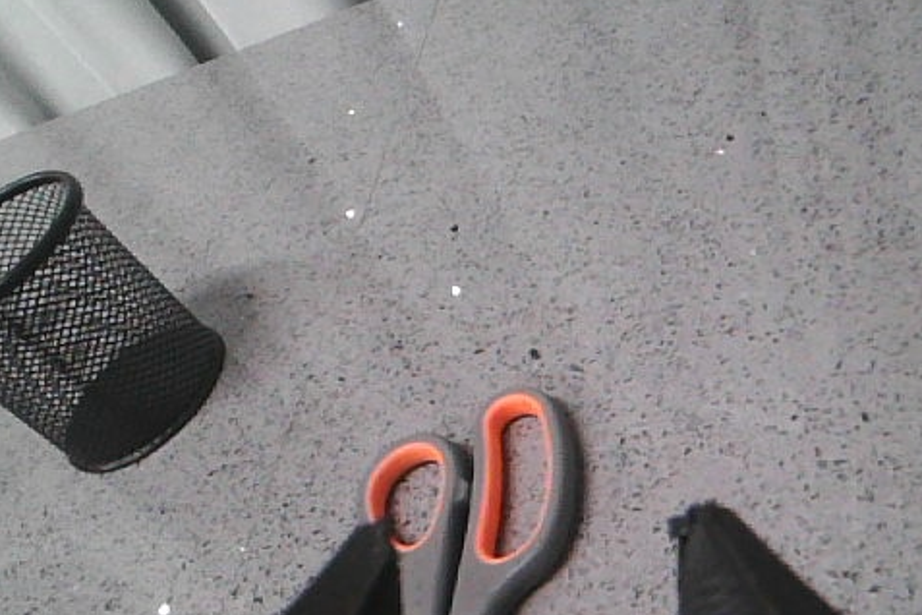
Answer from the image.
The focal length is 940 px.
Q: Pushed sideways the long way to the frame's border, which border does the bin at column 60, row 325 hit, right or left?
A: Right.
Q: Relative to the bin at column 60, row 325, is the camera's pointing error a leftward one?
A: No.
